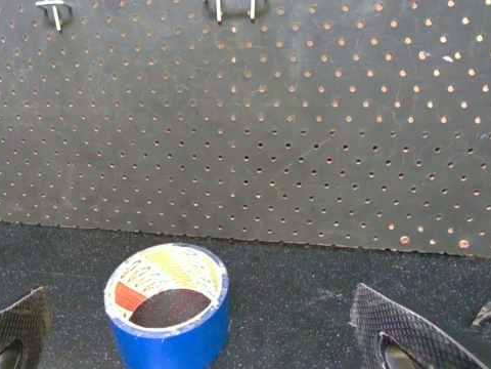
Estimate the distance between the camera and the tape roll at (170,306).
1. 61 cm 2. 29 cm
2
Which side would I find the tape roll at (170,306) on relative to my fingers, left or right?
1. right 2. left
2
